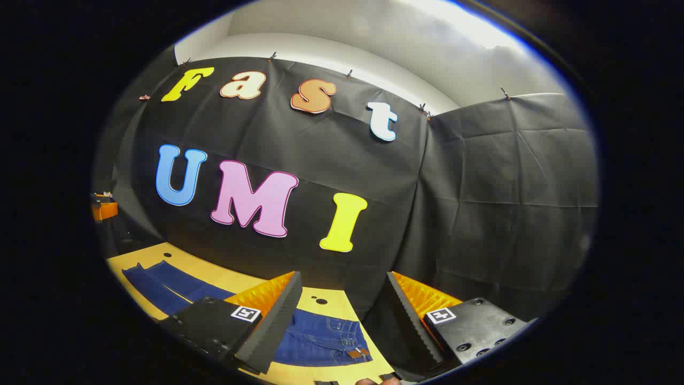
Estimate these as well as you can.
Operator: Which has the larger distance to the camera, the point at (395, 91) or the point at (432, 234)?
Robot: the point at (395, 91)
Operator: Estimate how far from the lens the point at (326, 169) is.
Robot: roughly 76.1 cm
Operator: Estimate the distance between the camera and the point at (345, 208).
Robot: roughly 76.7 cm
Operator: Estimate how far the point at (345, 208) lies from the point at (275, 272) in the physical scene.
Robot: roughly 51.5 cm
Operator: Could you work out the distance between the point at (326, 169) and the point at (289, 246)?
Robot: roughly 43.5 cm
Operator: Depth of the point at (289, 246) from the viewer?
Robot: roughly 73.5 cm
